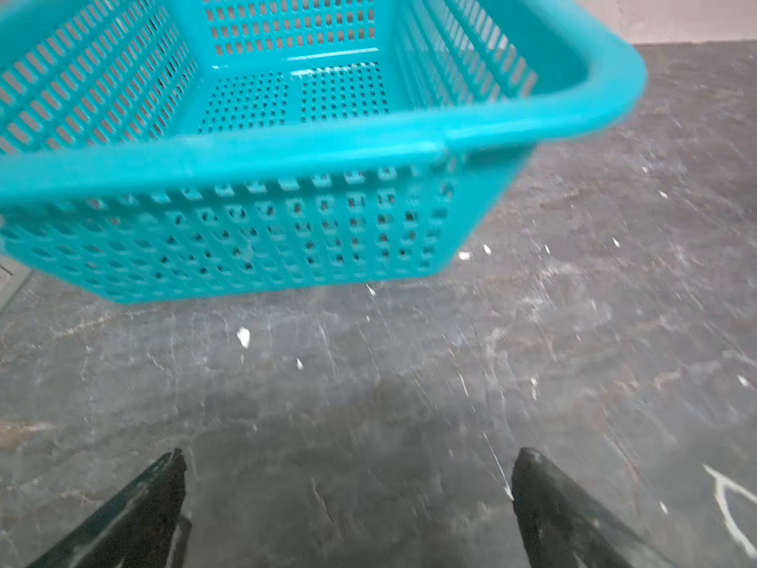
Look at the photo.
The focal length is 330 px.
need the TCP aimed at the teal basket @ 234,145, camera frame up or down?
up
How far apart sideways are the gripper tips and the teal basket @ 234,145, and in what direction? Measure in inches.
left 1.1
How far in front of the end effector tip, along its axis, is the teal basket @ 234,145? Measure in inches.
1.1
